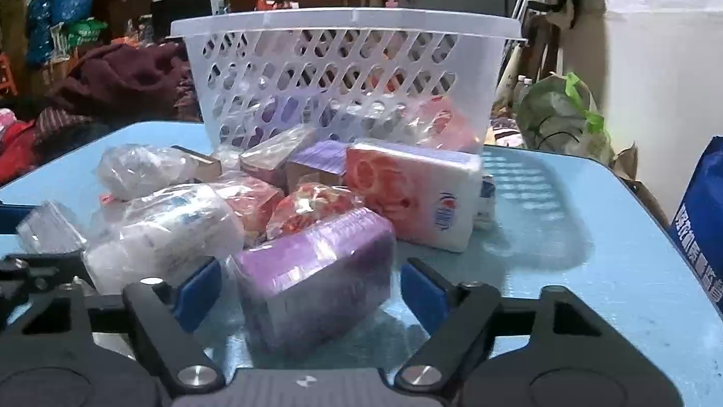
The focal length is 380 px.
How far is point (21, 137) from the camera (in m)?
0.90
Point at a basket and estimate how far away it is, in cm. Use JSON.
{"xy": [348, 18], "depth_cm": 23.3}
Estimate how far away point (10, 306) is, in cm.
10.4
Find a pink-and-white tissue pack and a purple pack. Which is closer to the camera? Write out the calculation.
Pink-and-white tissue pack: at (414, 189), depth ≈ 19.7 cm
Purple pack: at (317, 271), depth ≈ 11.7 cm
Comparison: 11.7 < 19.7
Closer: purple pack
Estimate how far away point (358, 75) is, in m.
0.26
